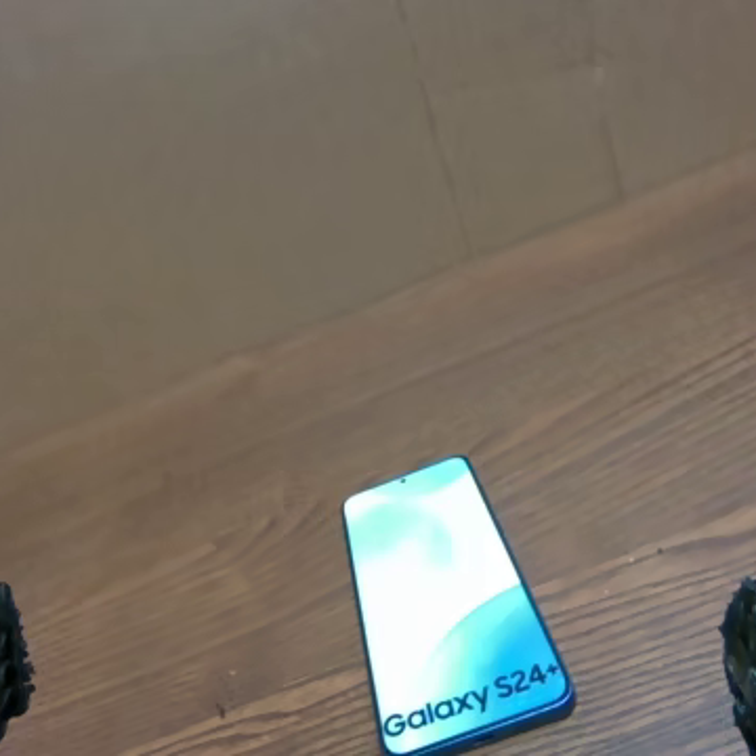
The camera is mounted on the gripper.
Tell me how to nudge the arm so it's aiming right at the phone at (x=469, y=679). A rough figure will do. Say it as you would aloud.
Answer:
forty-six millimetres right, one hundred forty-seven millimetres down
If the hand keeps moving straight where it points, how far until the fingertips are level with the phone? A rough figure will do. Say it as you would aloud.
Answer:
one hundred fourteen millimetres
